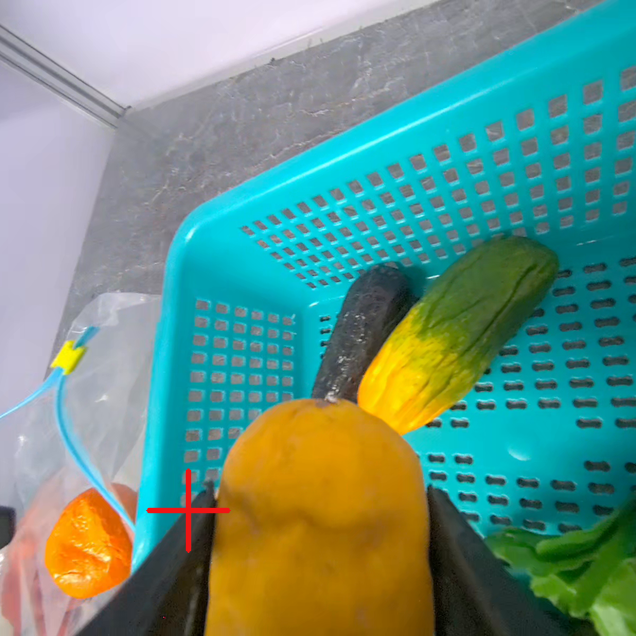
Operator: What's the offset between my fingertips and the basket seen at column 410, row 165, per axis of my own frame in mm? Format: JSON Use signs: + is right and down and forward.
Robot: {"right_mm": 43, "down_mm": -68, "forward_mm": 109}
